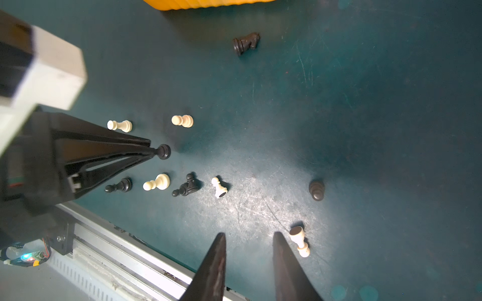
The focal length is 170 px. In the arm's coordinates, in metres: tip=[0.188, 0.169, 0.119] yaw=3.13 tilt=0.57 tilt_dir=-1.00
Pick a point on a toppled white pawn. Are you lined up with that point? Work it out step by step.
Toppled white pawn: pixel (297, 233)
Going straight down, the gripper lands at: (276, 194)
Error right in the picture ≈ 0.024 m
Error up in the picture ≈ -0.035 m
Picture right, in the arm's axes = (cos(yaw), sin(yaw)) = (cos(3.13), sin(3.13)) = (-1.000, 0.012)
Picture up, in the arm's axes = (-sin(yaw), cos(yaw)) = (-0.012, -1.000)
Move = error right × picture right + error up × picture up = 0.024 × (-1.000, 0.012) + (-0.035) × (-0.012, -1.000) = (-0.024, 0.035) m
New position = tip + move = (0.188, 0.169) + (-0.024, 0.035) = (0.164, 0.204) m
Distance to move = √((-0.024)² + 0.035²) = 0.042 m
Lined up (within 0.02 m)? 0.042 ≥ 0.02, so no
